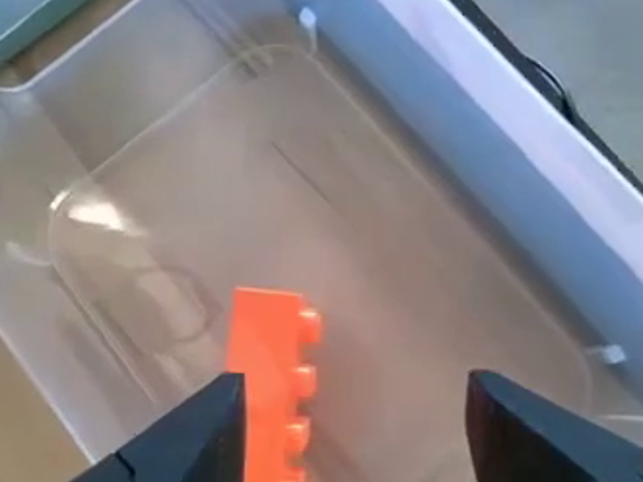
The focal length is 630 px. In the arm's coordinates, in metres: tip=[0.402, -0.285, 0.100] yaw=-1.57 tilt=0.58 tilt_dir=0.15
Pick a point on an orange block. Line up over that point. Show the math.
Orange block: at (276, 323)
Going straight down, the gripper lands at: (366, 412)
Error right in the picture ≈ -0.025 m
Error up in the picture ≈ 0.023 m
Picture right, in the arm's axes = (cos(yaw), sin(yaw)) = (cos(-1.57), sin(-1.57)) = (0.001, -1.000)
Picture up, in the arm's axes = (-sin(yaw), cos(yaw)) = (1.000, 0.001)
Move = error right × picture right + error up × picture up = -0.025 × (0.001, -1.000) + 0.023 × (1.000, 0.001) = (0.023, 0.025) m
Goal = tip + move = (0.402, -0.285) + (0.023, 0.025) = (0.425, -0.260) m
Length of the move = √(0.023² + 0.025²) = 0.034 m
Lined up to begin with (within 0.02 m)? 0.034 ≥ 0.02, so no
